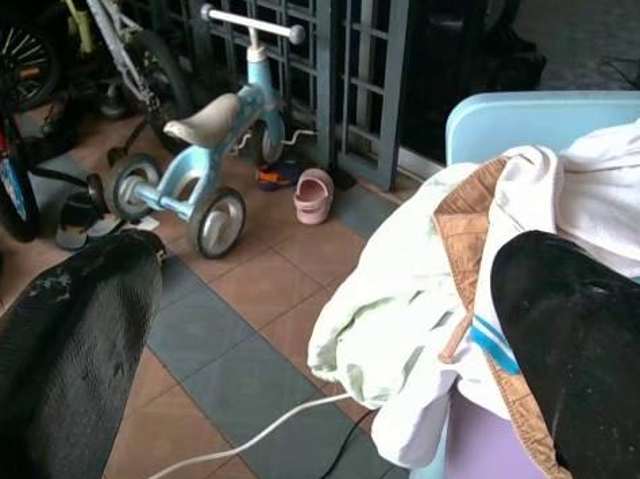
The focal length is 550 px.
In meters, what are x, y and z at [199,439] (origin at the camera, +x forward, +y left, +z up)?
(0.980, 0.215, -0.355)

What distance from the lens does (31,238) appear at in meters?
1.290

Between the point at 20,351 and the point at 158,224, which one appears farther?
the point at 158,224

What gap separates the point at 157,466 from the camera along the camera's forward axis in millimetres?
946

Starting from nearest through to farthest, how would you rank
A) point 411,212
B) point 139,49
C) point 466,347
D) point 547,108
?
point 466,347
point 411,212
point 547,108
point 139,49

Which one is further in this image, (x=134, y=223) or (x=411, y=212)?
(x=134, y=223)

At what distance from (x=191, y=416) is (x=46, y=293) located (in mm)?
1012

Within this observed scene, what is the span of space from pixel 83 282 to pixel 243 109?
1.362 meters

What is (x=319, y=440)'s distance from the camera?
38.37 inches

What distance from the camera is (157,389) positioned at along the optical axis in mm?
1050

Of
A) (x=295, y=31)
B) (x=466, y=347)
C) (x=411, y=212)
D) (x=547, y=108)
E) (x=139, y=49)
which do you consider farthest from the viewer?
(x=139, y=49)

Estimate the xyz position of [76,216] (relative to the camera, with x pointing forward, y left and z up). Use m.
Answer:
(1.383, 0.619, 0.058)

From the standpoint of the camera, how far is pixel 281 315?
117.9 cm

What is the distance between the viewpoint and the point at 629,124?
0.429 metres

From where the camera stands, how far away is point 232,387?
3.444ft

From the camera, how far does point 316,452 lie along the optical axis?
3.146 ft

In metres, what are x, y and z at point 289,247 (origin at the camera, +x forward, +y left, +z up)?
(1.331, 0.073, -0.019)

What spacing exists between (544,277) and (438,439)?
1.213ft

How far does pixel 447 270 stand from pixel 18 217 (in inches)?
44.12

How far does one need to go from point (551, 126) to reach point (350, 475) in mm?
662

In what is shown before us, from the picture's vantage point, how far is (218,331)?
114.8cm

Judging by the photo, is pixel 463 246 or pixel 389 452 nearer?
pixel 463 246

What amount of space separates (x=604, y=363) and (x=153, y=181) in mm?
1428
